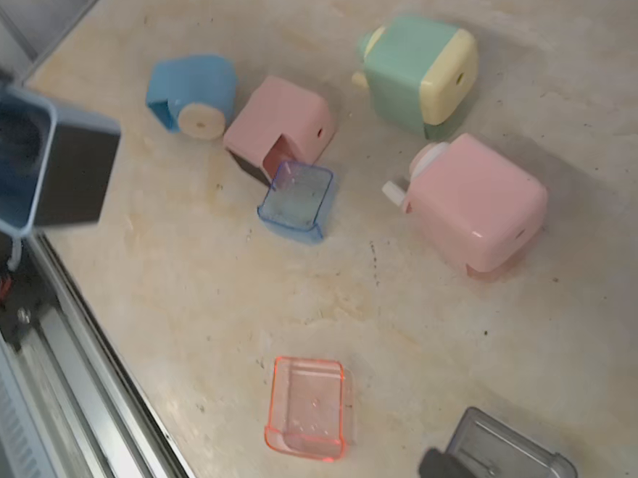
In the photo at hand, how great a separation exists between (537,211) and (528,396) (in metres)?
0.114

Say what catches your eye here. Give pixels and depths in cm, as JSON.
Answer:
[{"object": "pink sharpener", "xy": [280, 122], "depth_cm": 41.0}, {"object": "blue tray", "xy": [295, 193], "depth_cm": 44.4}]

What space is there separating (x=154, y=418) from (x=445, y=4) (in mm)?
435

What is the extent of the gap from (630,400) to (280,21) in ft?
1.351

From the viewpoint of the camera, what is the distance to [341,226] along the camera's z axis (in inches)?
16.82

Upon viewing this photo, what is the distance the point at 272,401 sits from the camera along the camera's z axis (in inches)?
15.53

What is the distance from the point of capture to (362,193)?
433 millimetres

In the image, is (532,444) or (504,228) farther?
(532,444)

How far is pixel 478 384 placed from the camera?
37.1cm

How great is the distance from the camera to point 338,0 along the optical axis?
507 mm

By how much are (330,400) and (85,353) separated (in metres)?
0.237

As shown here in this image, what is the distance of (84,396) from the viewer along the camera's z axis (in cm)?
42.5

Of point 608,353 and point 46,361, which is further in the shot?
point 46,361

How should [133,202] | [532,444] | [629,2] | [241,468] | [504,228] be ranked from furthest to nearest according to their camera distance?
1. [133,202]
2. [629,2]
3. [241,468]
4. [532,444]
5. [504,228]

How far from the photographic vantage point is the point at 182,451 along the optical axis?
39.9cm

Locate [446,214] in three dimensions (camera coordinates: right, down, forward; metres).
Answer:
(0.076, -0.016, 0.339)

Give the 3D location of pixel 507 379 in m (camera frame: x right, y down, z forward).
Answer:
(0.116, 0.083, 0.369)

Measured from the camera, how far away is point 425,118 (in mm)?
407
